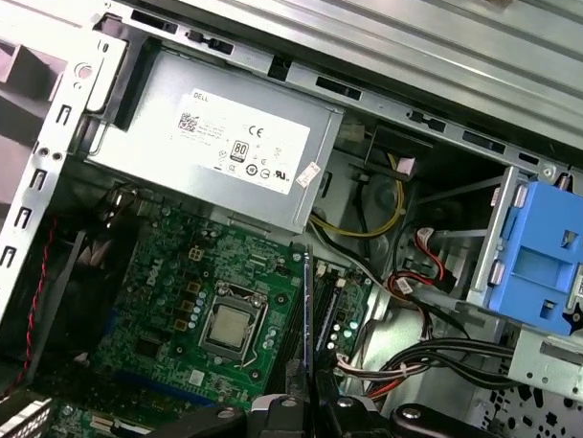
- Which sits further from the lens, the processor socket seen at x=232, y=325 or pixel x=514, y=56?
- Pixel x=514, y=56.
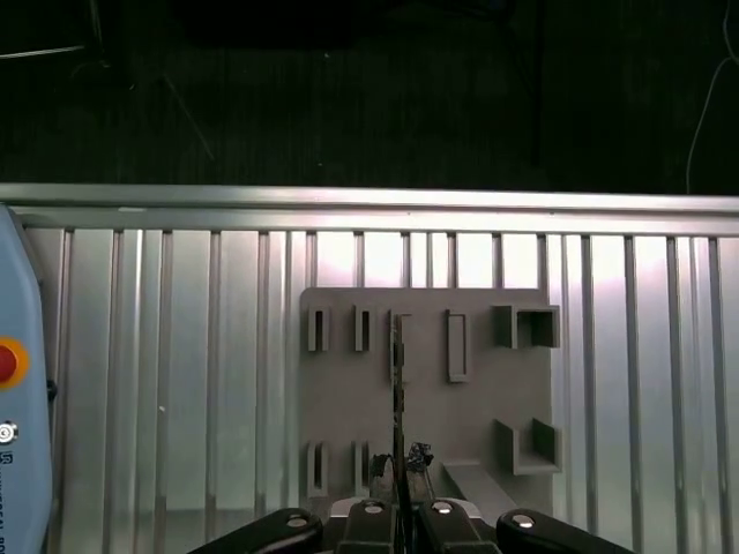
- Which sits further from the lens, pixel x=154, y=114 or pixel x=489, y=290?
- Pixel x=154, y=114.
